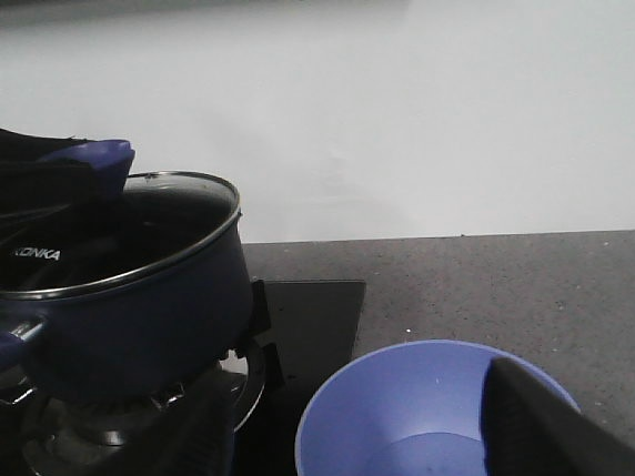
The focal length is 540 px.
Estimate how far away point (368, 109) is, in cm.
57.1
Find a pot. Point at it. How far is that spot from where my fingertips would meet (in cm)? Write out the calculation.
Where the fingertips would meet: pixel (362, 402), depth ≈ 11.7 cm
Pot: pixel (127, 291), depth ≈ 30.3 cm
Ahead = object depth − fingertip depth = 30.3 − 11.7 = 18.6 cm
Right of the fingertips ≈ -13.0 cm
Down from the fingertips ≈ -1.2 cm
Distance = √(ahead² + right² + down²) = √(18.6² + (-13.0)² + (-1.2)²) = 22.7 cm
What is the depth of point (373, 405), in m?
0.345
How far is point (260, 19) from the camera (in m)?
0.543
